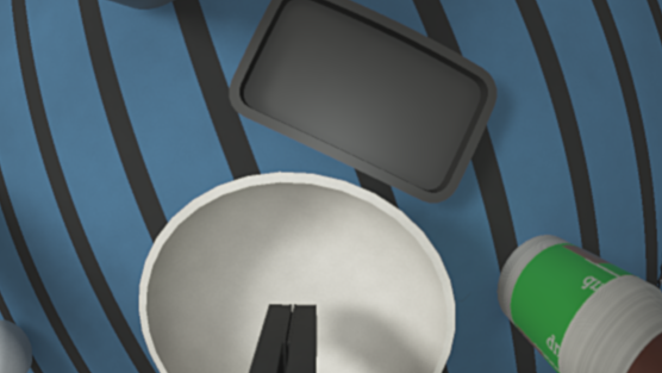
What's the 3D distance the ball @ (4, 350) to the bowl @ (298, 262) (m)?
0.182 m

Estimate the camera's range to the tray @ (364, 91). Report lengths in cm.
14.3 cm

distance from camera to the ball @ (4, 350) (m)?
0.135 m

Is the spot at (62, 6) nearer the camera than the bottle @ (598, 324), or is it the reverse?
the bottle @ (598, 324)

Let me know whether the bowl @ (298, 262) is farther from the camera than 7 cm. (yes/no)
yes

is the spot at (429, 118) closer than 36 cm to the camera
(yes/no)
yes

